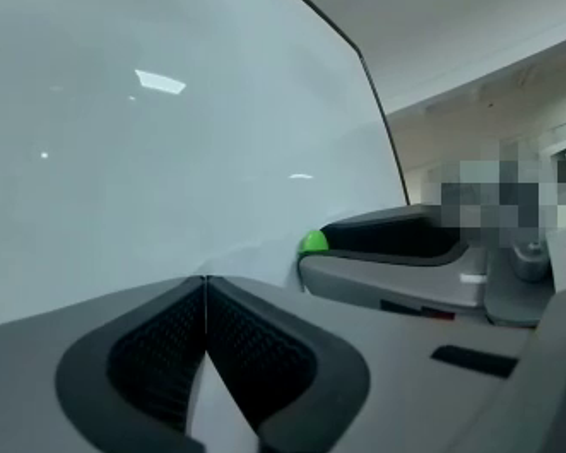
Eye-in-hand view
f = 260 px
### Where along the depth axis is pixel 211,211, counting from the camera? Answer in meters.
0.124 meters.

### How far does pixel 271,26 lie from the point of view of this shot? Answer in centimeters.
20.1 centimeters.

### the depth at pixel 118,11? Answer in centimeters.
8.2 centimeters.

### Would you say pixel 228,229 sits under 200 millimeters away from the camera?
Yes.

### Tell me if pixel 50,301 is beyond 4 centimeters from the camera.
Yes.

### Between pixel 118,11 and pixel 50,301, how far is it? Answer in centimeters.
13.9 centimeters.

